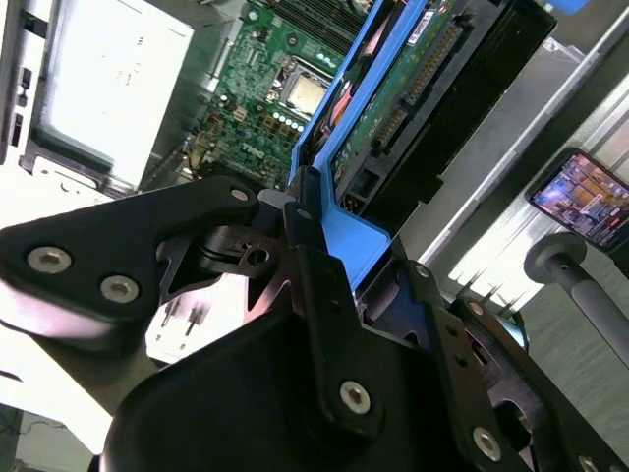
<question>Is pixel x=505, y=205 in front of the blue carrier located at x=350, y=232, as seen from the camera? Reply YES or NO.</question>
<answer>NO.</answer>
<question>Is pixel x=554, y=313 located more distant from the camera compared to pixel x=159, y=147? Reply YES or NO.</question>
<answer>YES.</answer>
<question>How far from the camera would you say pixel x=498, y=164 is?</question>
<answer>29cm.</answer>
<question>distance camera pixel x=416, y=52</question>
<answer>13cm.</answer>
